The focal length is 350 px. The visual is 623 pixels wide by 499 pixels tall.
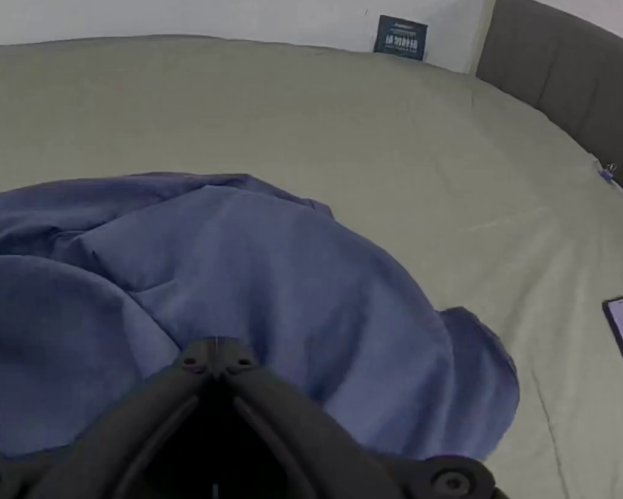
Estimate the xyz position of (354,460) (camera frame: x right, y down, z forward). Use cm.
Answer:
(1.1, 4.1, 6.1)

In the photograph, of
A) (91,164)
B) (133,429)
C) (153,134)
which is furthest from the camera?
(153,134)

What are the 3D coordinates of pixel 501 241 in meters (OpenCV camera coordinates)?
(0.226, -0.001, 0.380)

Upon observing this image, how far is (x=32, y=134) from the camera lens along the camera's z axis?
1.064 ft

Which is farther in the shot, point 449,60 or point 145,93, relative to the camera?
point 449,60

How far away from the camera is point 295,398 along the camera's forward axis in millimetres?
80

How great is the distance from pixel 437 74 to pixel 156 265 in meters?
0.949

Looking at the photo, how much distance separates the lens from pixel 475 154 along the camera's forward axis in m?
0.518

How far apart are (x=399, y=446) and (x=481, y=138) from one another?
0.554 metres

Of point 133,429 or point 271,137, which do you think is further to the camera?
point 271,137

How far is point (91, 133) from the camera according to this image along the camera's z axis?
353mm

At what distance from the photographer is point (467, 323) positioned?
10.23 inches

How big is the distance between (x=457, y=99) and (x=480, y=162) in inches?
12.01

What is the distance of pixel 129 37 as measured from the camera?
0.706 metres

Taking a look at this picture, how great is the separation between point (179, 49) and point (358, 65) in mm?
437

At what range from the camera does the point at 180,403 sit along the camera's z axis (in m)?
0.075

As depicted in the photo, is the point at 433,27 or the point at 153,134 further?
the point at 433,27

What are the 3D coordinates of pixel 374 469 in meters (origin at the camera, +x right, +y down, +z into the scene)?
(0.014, 0.042, 0.059)

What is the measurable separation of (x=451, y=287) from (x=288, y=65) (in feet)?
1.913

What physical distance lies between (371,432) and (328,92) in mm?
558

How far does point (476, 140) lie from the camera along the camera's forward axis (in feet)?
1.835

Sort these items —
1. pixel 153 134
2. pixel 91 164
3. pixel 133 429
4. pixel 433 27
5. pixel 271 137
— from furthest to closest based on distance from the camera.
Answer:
1. pixel 433 27
2. pixel 271 137
3. pixel 153 134
4. pixel 91 164
5. pixel 133 429

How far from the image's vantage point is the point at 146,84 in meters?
0.486
